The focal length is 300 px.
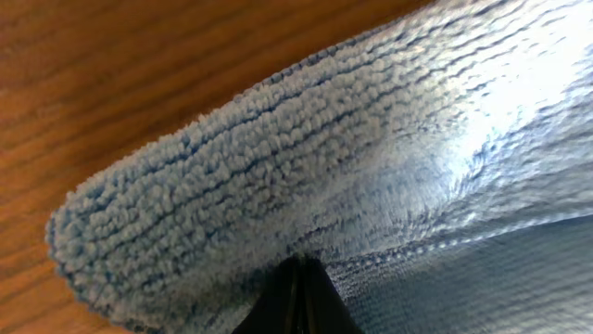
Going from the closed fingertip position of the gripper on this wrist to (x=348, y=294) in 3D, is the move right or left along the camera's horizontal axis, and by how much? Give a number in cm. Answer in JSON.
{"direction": "right", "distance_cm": 1.7}

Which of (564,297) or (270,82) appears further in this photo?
(564,297)

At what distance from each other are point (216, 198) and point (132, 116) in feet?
0.108

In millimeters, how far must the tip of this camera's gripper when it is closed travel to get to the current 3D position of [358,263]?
20

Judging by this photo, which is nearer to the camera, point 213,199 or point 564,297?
point 213,199

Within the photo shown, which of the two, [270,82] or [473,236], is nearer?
[270,82]

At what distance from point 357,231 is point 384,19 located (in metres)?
0.066

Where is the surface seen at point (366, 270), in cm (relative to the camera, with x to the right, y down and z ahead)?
(2.2, 3.3, 9.7)

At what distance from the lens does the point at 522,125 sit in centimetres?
9.5

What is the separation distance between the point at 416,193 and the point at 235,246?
5.7 centimetres

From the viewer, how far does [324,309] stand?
0.063 m

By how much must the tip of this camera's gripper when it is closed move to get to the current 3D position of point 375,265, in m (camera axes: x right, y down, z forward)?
(0.026, -0.002, 0.002)

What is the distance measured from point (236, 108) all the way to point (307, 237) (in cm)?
4.3

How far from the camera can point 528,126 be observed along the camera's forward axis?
0.095m

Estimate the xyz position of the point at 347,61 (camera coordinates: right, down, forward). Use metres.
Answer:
(0.013, -0.029, 0.082)

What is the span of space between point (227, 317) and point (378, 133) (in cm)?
7.3

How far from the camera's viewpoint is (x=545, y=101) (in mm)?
94

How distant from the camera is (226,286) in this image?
0.090 m

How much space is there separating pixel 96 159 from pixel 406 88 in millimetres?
88

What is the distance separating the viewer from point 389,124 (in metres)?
0.086

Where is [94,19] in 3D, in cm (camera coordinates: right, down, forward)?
(-5.5, -4.0, 8.0)

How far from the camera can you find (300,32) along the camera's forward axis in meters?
0.088

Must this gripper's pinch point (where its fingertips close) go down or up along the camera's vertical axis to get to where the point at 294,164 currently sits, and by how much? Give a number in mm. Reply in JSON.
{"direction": "up", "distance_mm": 34}

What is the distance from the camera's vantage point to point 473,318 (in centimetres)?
10.6

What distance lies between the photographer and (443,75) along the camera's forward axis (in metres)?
0.085
